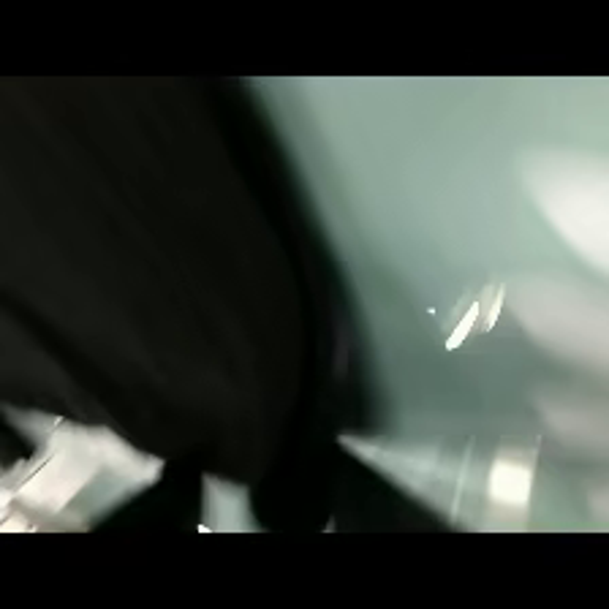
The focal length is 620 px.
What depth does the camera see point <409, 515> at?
0.139 metres
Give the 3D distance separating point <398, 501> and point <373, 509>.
0.008 metres
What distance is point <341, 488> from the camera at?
0.170 metres
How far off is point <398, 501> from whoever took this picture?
0.148 metres
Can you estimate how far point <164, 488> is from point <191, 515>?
0.010 metres
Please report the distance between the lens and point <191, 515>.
0.158 metres
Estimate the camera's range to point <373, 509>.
0.143 metres
